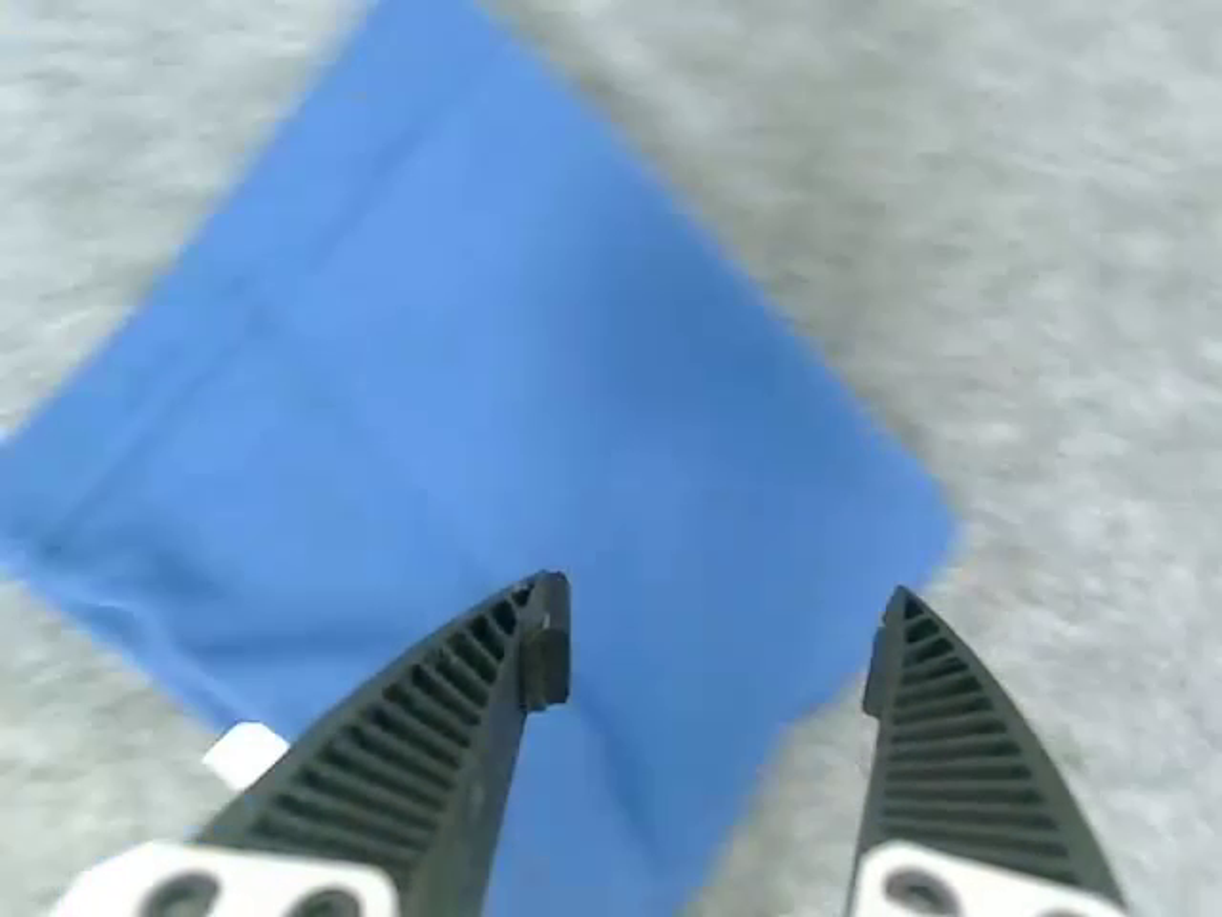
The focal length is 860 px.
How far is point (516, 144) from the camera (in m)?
0.197
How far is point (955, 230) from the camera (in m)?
0.204
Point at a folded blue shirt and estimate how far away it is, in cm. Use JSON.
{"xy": [499, 365], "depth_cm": 19.8}
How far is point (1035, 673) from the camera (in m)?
0.207
